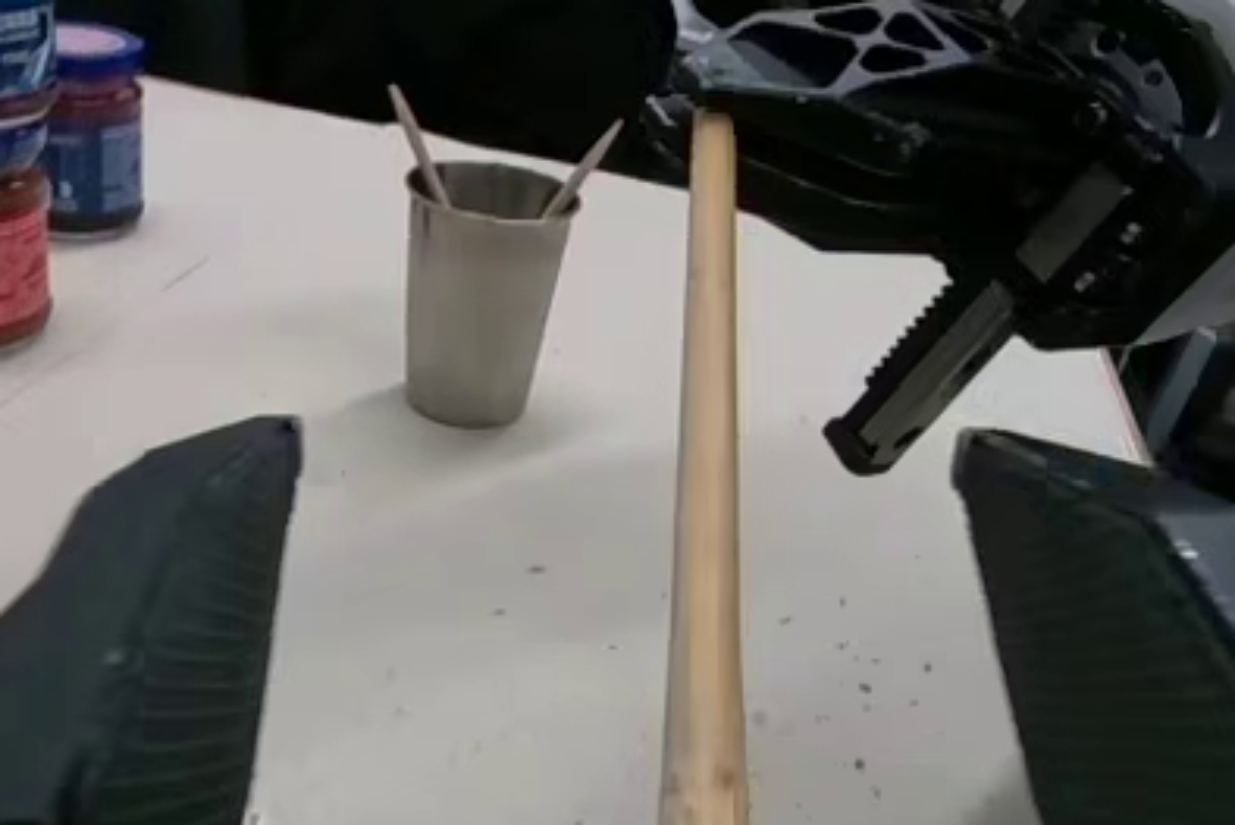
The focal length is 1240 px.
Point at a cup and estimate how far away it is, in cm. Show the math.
Position in the image: (487, 290)
Edge pixels: (493, 164), (493, 425)
Span in pixels = 425 - 164 = 261 px
Real span ≈ 9.8 cm
Distance from the camera = focal length * real span / span in pixels = 1240 * 9.8 / 261 = 46.6 cm
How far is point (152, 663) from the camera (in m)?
0.067
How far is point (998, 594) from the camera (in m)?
0.098
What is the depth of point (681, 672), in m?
0.109
